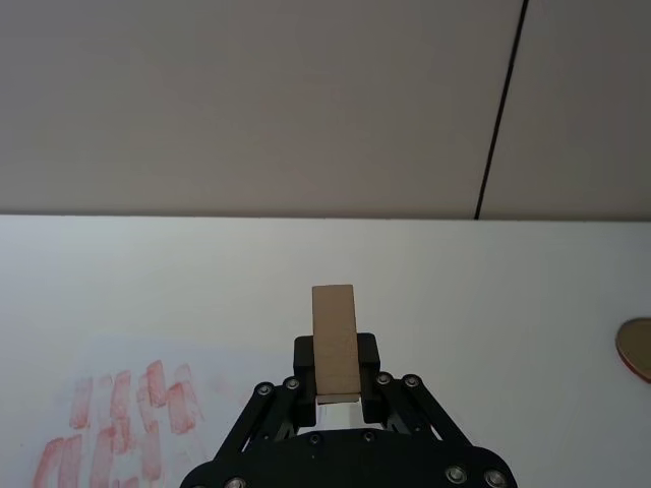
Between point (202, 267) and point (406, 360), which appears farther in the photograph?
point (202, 267)

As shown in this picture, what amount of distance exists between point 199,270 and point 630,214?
0.47 metres

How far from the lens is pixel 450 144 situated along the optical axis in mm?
407

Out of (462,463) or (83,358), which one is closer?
(462,463)

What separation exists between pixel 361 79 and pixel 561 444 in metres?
0.33

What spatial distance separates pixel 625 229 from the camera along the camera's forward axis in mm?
405

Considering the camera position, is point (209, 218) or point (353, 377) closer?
point (353, 377)

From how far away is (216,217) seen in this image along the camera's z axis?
499 millimetres

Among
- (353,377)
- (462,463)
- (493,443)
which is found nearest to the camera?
(462,463)

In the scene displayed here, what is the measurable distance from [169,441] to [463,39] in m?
0.40

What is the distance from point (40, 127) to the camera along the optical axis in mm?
437

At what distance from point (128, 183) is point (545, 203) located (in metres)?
0.48

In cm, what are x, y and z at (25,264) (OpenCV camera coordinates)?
(-32.7, 2.3, 43.5)

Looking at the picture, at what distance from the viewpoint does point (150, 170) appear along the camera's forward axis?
463mm

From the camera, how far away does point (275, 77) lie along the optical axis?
1.235 feet

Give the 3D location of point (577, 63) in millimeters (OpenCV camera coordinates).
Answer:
(218, -156, 342)

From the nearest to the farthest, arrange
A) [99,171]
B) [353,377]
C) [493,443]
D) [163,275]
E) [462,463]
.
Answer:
[462,463] < [353,377] < [493,443] < [163,275] < [99,171]

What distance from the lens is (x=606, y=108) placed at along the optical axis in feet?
1.20

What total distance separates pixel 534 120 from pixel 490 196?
93 millimetres

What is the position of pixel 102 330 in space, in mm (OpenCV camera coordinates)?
(-203, 80, 365)

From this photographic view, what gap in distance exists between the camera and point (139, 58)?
1.229ft

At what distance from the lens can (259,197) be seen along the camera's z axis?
47.6cm

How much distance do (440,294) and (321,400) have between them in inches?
9.30
